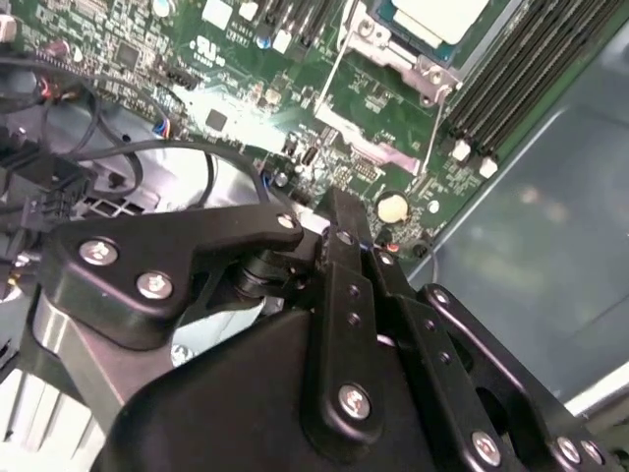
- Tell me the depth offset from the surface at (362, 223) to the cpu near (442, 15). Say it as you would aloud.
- Forty-five millimetres.
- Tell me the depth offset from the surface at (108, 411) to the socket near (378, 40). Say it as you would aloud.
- One hundred forty-two millimetres.
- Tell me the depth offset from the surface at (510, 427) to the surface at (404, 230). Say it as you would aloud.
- One hundred seventy-five millimetres.
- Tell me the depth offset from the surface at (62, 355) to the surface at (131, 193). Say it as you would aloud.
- One hundred seventy-eight millimetres.
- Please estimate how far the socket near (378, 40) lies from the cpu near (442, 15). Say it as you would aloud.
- Thirty-four millimetres.
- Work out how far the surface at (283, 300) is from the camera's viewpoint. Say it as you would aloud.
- One hundred nineteen millimetres.
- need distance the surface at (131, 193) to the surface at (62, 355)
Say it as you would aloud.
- One hundred ninety-eight millimetres.
